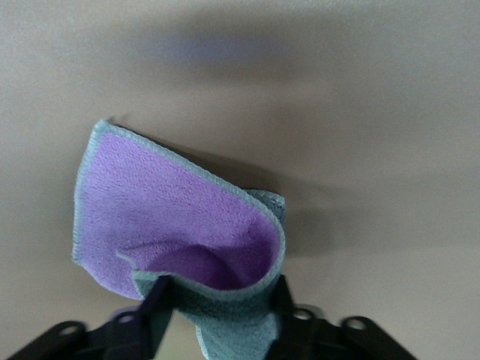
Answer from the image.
Operator: To center the towel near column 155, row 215 on the gripper's axis, what sideways and vertical motion is required? [millimeters] Roughly is fine.
Robot: left by 41; up by 38
Operator: What forward distance along the gripper's pointing direction separates the fingertips from the towel? [millimeters] Roughly is fine.
Robot: 16
